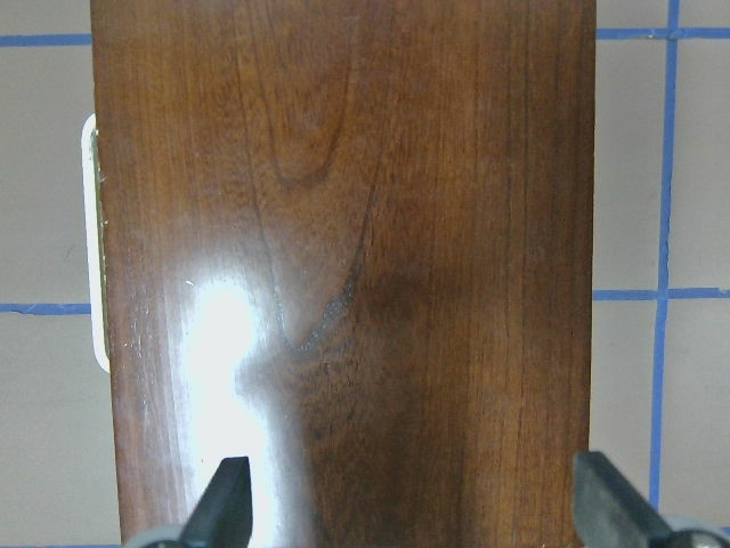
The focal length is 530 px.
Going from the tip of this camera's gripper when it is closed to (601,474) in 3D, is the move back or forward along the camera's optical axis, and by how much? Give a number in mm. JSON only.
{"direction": "back", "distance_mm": 31}

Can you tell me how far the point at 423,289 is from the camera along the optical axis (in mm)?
282

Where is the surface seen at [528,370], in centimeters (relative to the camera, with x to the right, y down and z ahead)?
(8.7, 5.1, 28.7)

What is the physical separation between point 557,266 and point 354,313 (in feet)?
0.365

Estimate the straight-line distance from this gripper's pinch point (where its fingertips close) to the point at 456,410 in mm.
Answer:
134

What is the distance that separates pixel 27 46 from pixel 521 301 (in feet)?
1.589

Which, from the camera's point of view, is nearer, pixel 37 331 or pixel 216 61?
pixel 216 61

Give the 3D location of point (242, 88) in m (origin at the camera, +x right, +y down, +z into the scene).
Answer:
(-0.065, -0.096, 0.272)

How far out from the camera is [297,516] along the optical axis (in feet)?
0.958

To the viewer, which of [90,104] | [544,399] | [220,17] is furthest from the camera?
[90,104]

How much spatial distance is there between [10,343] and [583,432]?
498mm

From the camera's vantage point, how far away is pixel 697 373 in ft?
1.678

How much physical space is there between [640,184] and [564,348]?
284 millimetres

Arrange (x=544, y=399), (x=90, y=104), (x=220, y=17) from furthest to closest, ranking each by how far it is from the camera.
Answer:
(x=90, y=104)
(x=544, y=399)
(x=220, y=17)

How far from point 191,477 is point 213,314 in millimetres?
91

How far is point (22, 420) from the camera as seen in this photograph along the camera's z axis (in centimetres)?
50.2

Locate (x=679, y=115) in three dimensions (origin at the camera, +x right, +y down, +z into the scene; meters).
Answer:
(0.289, -0.149, 0.490)

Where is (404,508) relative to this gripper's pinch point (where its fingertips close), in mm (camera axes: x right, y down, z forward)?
(8, 71, 133)

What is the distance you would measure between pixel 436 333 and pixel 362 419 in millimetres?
62

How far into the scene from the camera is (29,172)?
0.482 m

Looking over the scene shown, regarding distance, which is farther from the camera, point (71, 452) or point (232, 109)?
point (71, 452)

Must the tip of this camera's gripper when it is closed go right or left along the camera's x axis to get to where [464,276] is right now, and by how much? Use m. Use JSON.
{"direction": "right", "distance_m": 0.039}

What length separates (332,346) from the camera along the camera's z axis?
0.284m

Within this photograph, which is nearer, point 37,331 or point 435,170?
point 435,170

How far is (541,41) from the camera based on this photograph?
27.3 centimetres

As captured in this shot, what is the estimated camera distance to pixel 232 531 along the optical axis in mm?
127

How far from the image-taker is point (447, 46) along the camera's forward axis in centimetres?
27.2
